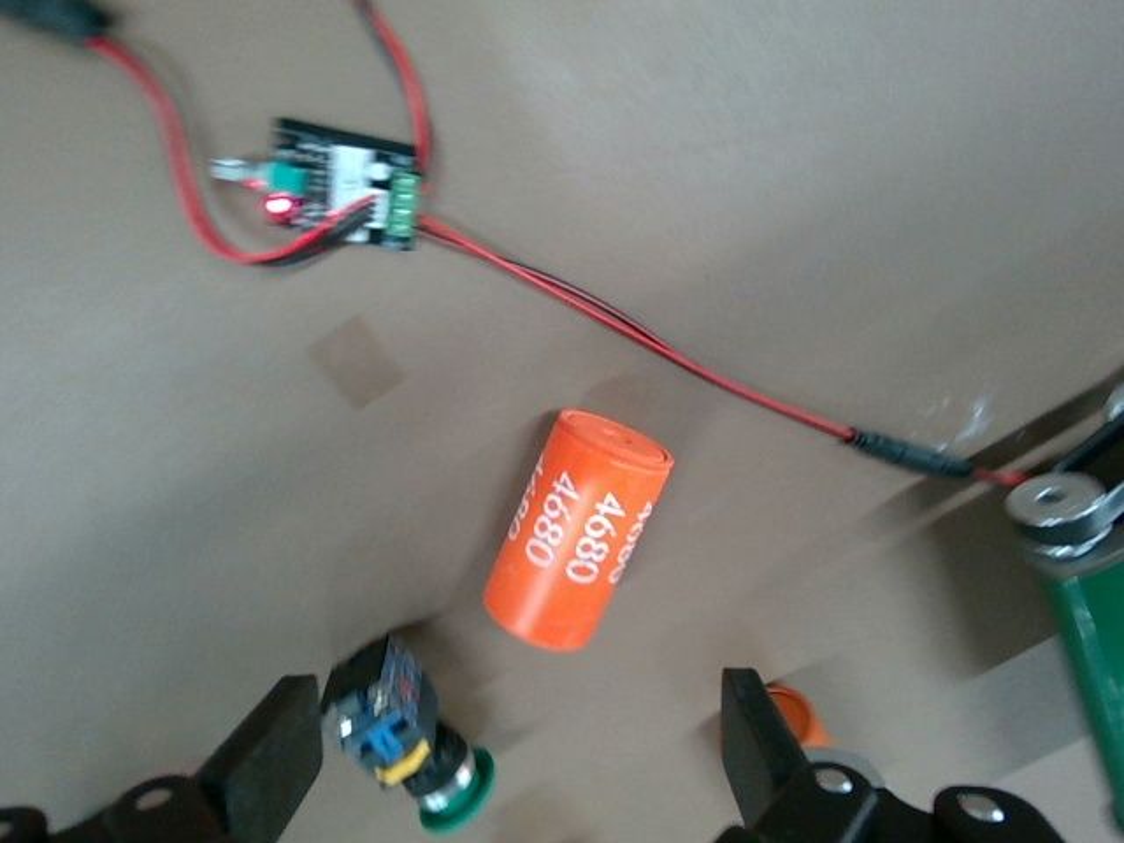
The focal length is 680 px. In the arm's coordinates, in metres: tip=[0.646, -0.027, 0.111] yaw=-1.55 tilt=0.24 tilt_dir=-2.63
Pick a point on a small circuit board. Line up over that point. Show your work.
Small circuit board: pixel (336, 185)
Where the gripper would land: (510, 523)
Gap right in the image ≈ -0.051 m
Gap up in the image ≈ 0.121 m
Image right, in the arm's axes = (cos(yaw), sin(yaw)) = (cos(-1.55), sin(-1.55)) = (0.021, -1.000)
Image up, in the arm's axes = (-sin(yaw), cos(yaw)) = (1.000, 0.021)
Move = gap right · image right + gap up · image up = -0.051 · (0.021, -1.000) + 0.121 · (1.000, 0.021) = (0.120, 0.054) m
New position = tip + move = (0.646, -0.027) + (0.120, 0.054) = (0.766, 0.027) m
Length of the move = √(0.120² + 0.054²) = 0.132 m
Lined up already (within 0.02 m)? 0.132 ≥ 0.02, so no
